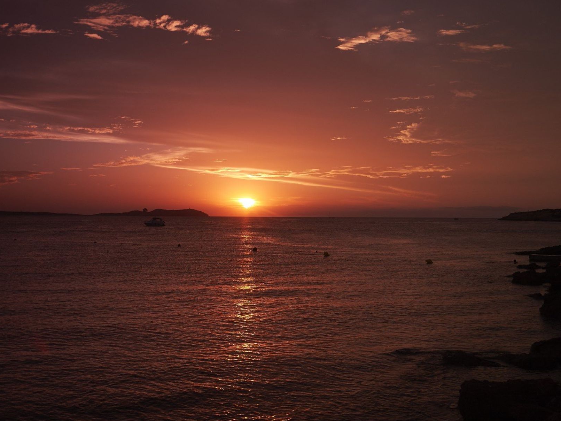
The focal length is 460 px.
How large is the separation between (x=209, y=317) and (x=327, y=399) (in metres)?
13.1

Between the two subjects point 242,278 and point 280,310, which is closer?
point 280,310

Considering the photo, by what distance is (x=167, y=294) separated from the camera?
34987 millimetres

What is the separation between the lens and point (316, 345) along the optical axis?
70.6 feet

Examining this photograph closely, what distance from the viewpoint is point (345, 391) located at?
633 inches

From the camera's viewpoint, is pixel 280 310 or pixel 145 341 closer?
pixel 145 341

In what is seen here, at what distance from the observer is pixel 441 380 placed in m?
17.2

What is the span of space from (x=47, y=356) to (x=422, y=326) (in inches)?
742

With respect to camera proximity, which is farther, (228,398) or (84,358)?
(84,358)

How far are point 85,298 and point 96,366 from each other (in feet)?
53.3

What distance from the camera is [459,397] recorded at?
560 inches

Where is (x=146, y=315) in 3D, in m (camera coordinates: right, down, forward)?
(-7.99, 6.27, 26.85)

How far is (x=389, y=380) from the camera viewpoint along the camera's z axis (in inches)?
676

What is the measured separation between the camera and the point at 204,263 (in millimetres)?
60519

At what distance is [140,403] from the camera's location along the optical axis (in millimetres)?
14641

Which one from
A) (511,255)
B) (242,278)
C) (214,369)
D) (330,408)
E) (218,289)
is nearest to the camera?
(330,408)

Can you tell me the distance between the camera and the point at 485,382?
568 inches

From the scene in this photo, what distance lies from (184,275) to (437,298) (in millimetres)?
24817

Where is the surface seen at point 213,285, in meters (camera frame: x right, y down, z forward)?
(-6.01, 6.79, 41.02)

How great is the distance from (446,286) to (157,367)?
31.2m

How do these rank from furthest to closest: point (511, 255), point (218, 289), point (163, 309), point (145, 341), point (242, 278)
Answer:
point (511, 255), point (242, 278), point (218, 289), point (163, 309), point (145, 341)

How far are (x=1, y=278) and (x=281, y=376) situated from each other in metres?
35.2

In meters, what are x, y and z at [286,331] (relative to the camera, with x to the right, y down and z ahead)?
(0.32, 6.38, 24.13)
